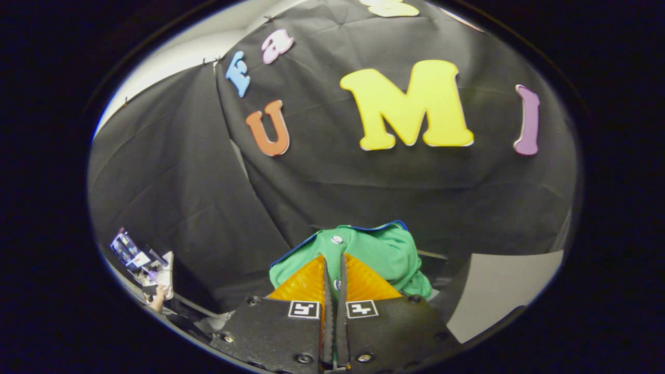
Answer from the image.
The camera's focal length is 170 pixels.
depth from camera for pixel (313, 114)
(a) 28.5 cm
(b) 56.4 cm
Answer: b
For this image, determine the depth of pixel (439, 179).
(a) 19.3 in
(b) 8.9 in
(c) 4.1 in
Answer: a
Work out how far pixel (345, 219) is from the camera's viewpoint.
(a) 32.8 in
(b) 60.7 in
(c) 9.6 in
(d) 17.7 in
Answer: a
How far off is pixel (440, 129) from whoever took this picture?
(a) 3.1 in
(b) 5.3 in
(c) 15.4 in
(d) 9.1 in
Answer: c
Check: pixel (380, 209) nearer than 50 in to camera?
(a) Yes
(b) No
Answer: a
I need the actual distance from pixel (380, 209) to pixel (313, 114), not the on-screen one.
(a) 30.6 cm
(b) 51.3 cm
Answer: b
